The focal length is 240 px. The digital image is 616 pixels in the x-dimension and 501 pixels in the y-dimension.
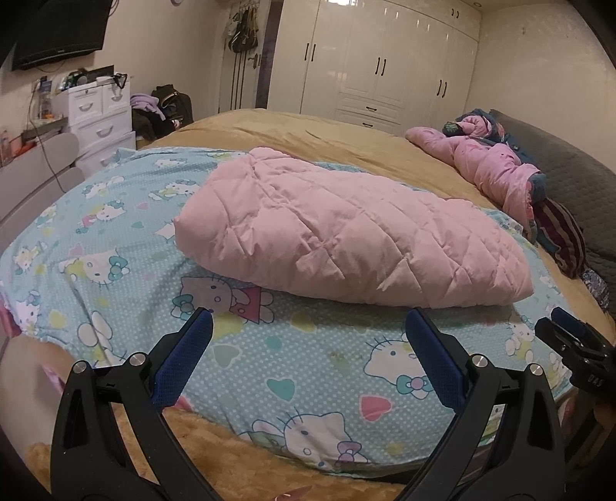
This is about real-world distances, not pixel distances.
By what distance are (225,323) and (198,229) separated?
10.8cm

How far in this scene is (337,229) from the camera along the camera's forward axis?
0.26m

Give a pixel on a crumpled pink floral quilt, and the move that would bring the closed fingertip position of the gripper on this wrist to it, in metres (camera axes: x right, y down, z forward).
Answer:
(496, 162), offset (0.903, -0.434, 0.684)

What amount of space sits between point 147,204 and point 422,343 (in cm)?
49.8

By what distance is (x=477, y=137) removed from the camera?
1.19m

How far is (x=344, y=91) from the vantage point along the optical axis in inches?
89.54

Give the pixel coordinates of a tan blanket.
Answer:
(308, 130)

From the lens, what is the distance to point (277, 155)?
1.405 ft

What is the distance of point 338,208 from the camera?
10.87 inches

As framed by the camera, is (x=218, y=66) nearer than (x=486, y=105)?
No

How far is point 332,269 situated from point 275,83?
109.18 inches

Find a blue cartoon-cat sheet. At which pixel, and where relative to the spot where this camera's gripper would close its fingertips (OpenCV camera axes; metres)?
[308,354], offset (0.000, 0.081, 0.105)

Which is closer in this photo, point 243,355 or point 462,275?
point 243,355

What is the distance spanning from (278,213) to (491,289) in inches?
12.73

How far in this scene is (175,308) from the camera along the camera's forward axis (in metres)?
0.24

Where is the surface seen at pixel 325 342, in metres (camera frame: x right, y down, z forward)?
(0.019, 0.107, 0.249)

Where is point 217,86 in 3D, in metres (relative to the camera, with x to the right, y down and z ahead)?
(-1.296, -2.284, 2.669)

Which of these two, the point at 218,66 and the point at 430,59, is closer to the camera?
the point at 430,59

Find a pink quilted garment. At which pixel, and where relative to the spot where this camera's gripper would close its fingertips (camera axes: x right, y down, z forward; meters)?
(346, 231), offset (0.043, -0.051, 0.129)

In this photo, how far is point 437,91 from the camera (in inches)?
82.97

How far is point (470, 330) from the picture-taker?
0.28 metres
